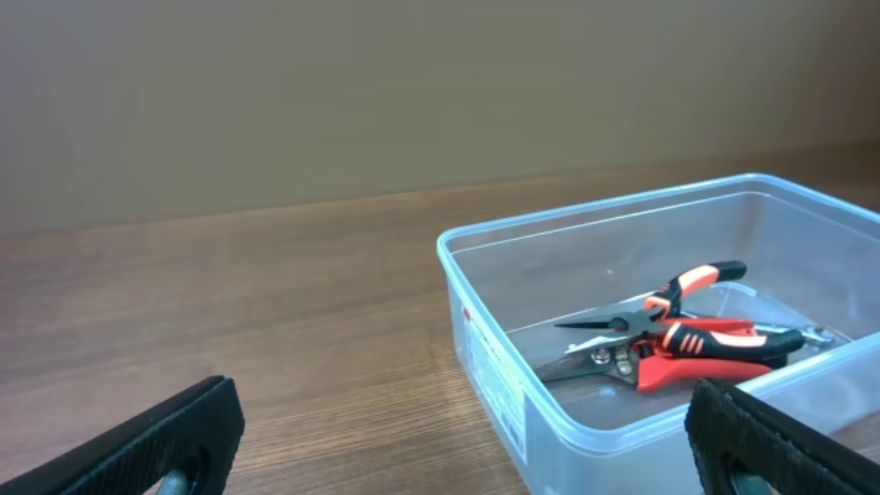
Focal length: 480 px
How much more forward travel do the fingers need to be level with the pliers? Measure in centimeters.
Approximately 19.4 cm.
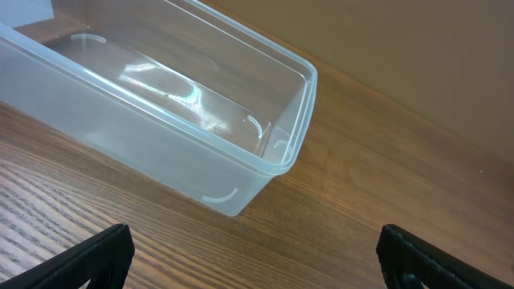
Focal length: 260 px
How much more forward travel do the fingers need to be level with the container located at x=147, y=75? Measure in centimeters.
Approximately 27.0 cm.
